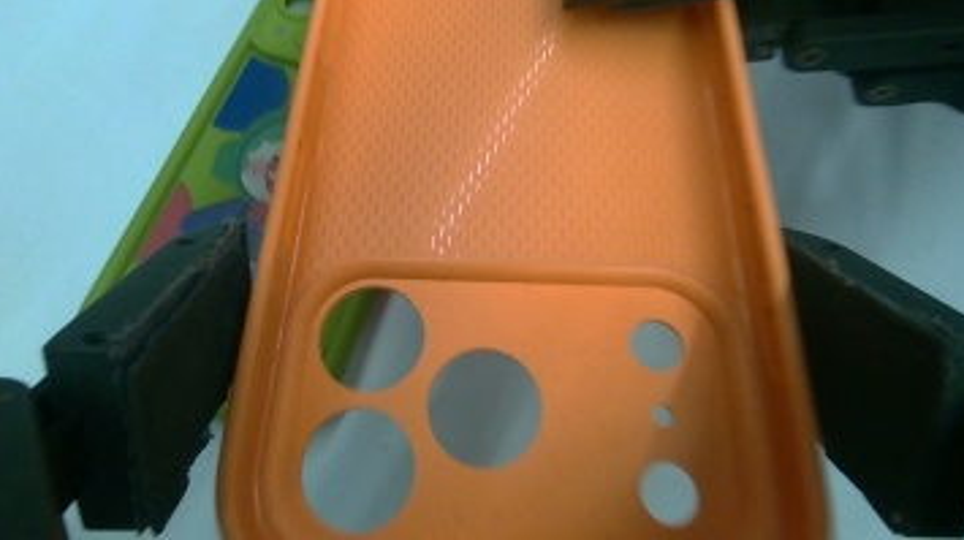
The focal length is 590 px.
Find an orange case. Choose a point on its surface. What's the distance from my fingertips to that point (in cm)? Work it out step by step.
Where the fingertips would meet: pixel (492, 253), depth: about 11.4 cm
Orange case: pixel (525, 180), depth: about 8.9 cm
Forward = object depth - fingertip depth = 8.9 - 11.4 = -2.5 cm
Right of the fingertips: about 0.3 cm
Down from the fingertips: about -1.3 cm
Total distance = sqrt(forward^2 + right^2 + down^2) = sqrt((-2.5)^2 + 0.3^2 + (-1.3)^2) = 2.8 cm
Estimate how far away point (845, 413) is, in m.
0.070
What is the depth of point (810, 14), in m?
0.108
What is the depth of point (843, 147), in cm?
20.4
